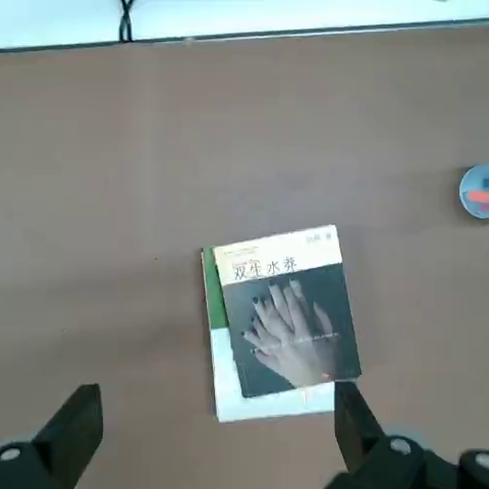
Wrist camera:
What is the projected distance from the fingertips to the small dark book @ <286, 315> along the approach direction? (Unit: inches)
Roughly 14.5 inches
What is the projected distance from the fingertips to the thicker green-and-white book @ <217, 342> along the approach direction? (Unit: inches)
Roughly 14.7 inches
Sideways adjustment for the small dark book @ <286, 315>? (Unit: inches)
Right 2.6 inches
lateral offset of the thicker green-and-white book @ <217, 342> from the gripper fingers? (Unit: inches)
Left 1.1 inches
